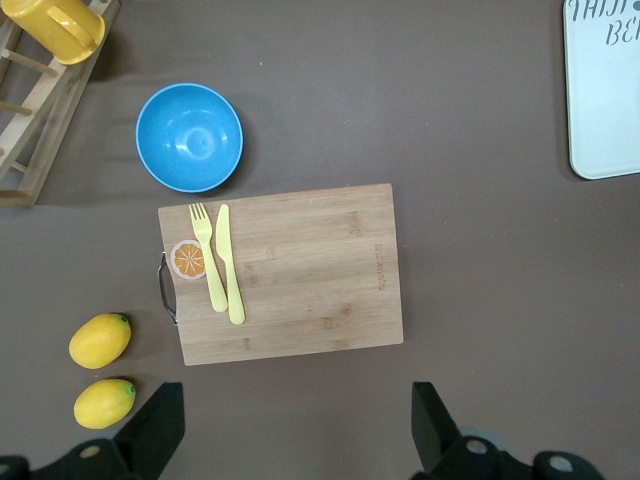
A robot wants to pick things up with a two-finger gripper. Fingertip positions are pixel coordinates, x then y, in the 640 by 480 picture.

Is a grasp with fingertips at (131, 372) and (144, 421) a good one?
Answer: No

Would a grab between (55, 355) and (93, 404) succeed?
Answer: No

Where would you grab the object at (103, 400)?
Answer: [[84, 381], [130, 419]]

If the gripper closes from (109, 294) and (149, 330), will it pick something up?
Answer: No

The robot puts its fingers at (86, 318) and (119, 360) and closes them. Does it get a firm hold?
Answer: Yes

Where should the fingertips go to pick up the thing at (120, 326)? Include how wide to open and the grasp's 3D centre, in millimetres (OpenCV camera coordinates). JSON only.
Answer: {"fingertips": [[84, 315], [123, 362]], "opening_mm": 85, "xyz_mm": [-310, 135, 545]}

